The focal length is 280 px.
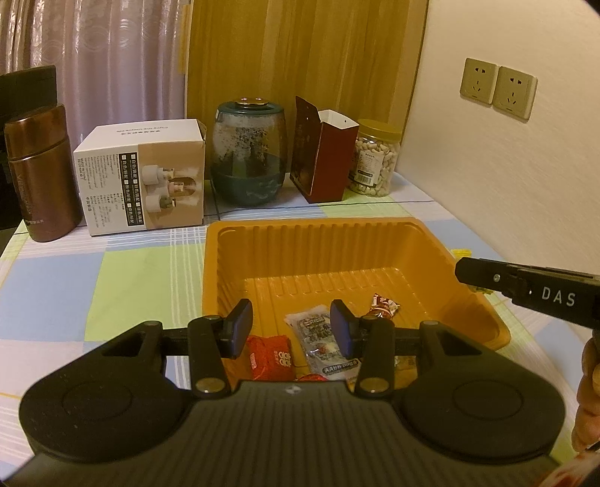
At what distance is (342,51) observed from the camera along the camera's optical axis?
457mm

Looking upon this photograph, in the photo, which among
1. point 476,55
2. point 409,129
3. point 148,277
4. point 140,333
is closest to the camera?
point 140,333

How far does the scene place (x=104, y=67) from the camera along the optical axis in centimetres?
86.5

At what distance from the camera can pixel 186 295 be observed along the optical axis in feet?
0.95

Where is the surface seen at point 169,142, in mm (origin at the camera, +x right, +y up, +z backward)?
(-154, 118, -314)

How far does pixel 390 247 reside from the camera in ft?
1.15

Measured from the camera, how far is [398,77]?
0.53 meters

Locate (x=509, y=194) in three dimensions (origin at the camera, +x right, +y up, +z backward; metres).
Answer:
(0.392, 0.076, -0.392)

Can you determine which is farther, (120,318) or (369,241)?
(369,241)

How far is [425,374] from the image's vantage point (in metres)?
0.06

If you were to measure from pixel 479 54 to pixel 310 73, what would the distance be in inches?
13.86

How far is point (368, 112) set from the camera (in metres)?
0.56

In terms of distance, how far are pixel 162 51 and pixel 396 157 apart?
109.3cm

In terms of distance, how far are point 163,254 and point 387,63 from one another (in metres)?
0.57

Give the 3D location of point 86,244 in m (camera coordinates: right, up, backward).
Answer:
(-0.294, -0.011, -0.322)

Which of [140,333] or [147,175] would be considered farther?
[147,175]

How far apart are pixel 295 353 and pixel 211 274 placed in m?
0.10

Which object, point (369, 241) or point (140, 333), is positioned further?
point (369, 241)

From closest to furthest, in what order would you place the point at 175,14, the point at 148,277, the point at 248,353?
the point at 248,353 < the point at 148,277 < the point at 175,14

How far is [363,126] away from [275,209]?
0.741 ft

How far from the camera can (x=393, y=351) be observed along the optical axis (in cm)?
7.6

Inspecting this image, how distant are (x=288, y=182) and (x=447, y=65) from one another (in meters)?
0.44

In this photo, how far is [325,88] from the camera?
0.50 meters
